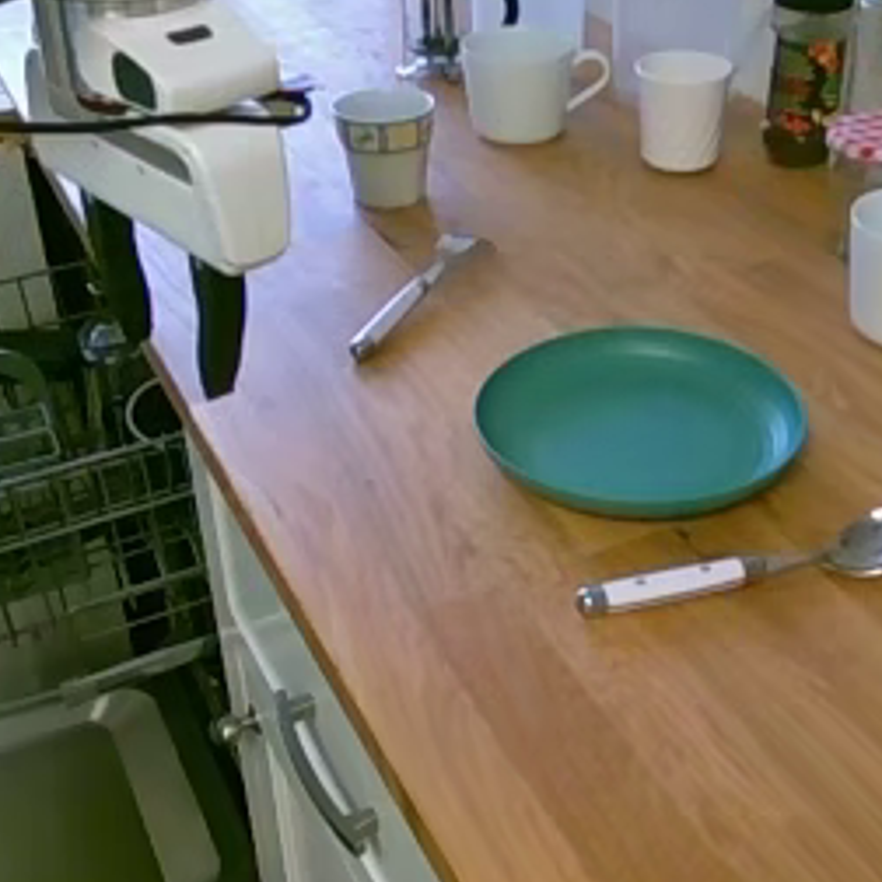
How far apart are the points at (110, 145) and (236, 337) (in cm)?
11.7
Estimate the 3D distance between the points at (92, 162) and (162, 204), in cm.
7.0
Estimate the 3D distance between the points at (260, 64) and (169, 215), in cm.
9.3
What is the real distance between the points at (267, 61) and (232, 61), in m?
0.017
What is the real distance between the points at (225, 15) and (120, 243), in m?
0.166
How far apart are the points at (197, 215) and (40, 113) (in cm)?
15.6
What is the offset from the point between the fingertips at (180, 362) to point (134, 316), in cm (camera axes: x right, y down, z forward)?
-3.0, -2.7, 1.4
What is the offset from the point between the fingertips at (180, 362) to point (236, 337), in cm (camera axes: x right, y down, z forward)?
4.3, -1.1, -4.6
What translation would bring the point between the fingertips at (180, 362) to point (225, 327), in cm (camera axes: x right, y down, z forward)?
4.0, -1.6, -5.6
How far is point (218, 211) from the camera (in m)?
0.641
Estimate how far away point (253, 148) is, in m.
0.646
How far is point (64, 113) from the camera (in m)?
0.732
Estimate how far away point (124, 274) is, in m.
0.779
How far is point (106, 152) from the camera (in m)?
0.707
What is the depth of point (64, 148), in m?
0.742
